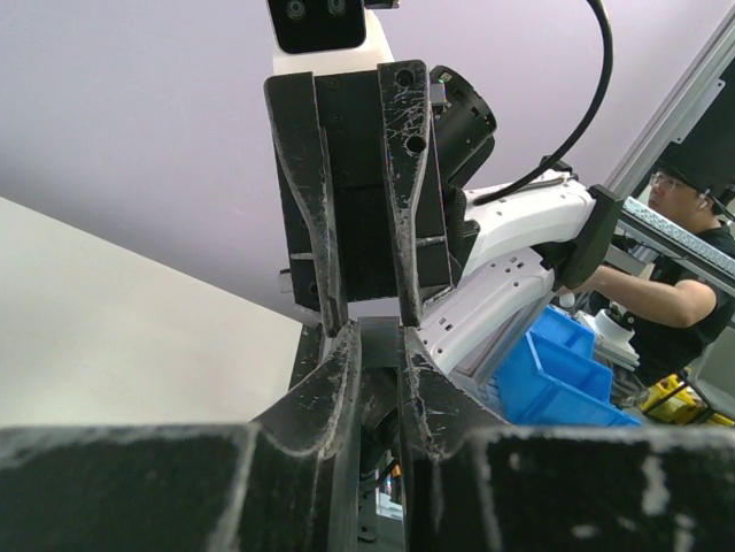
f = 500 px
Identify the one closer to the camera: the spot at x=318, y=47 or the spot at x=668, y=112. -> the spot at x=318, y=47
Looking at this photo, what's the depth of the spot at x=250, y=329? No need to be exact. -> 72 centimetres
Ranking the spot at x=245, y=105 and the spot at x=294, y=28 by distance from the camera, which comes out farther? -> the spot at x=245, y=105
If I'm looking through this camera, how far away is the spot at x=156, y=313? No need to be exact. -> 65 centimetres
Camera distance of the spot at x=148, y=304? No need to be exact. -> 66 centimetres
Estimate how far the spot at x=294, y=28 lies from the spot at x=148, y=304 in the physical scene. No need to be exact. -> 52 centimetres
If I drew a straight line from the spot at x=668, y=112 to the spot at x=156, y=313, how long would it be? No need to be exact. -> 76 centimetres
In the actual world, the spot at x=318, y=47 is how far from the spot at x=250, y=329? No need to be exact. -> 54 centimetres
